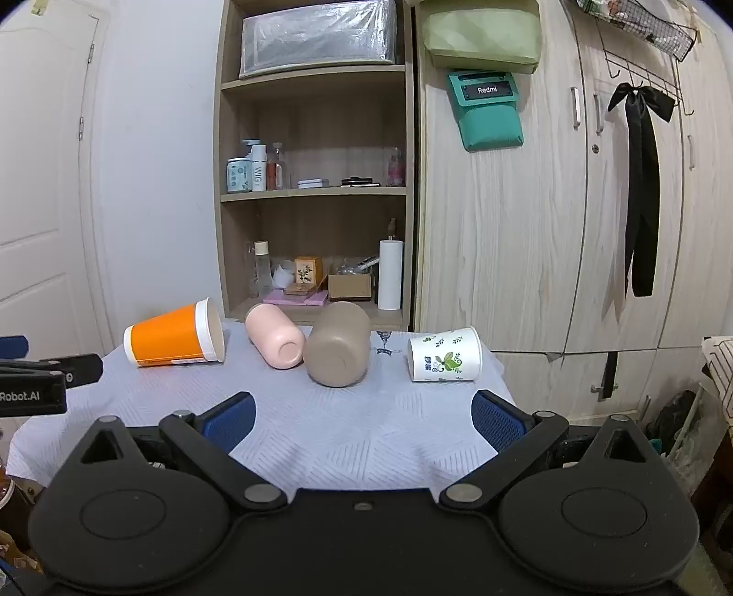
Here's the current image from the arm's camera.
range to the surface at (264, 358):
46.7 cm
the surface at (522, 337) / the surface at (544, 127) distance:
49.5 cm
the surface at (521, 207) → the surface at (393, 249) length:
33.3 cm
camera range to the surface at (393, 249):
84.6 cm
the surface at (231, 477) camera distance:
6.0 cm
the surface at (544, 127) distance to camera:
58.5 cm
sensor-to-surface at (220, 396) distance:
37.3 cm
